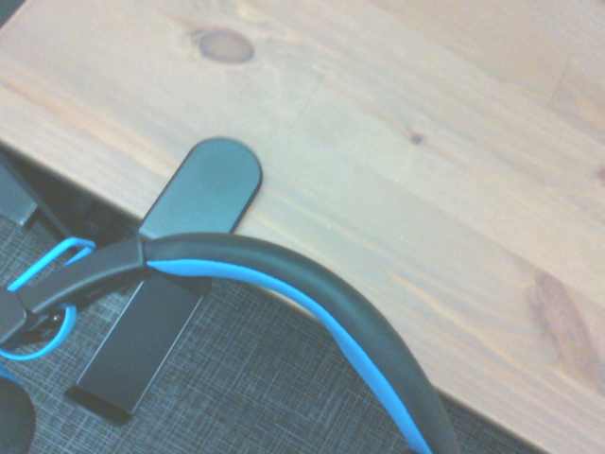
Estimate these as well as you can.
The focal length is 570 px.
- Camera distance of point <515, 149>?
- about 32.3 cm
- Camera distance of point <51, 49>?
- about 28.5 cm
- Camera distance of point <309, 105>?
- about 30.4 cm
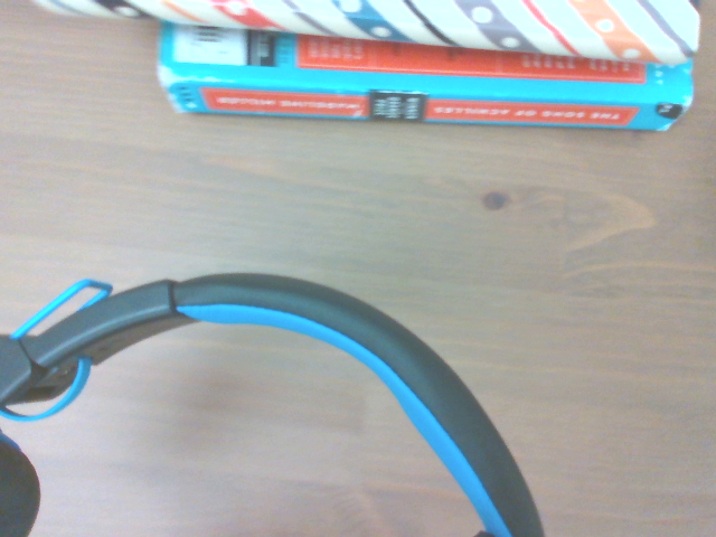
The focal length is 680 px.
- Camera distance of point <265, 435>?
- about 28.7 cm
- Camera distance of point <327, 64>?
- about 28.8 cm
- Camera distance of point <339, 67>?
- about 28.8 cm
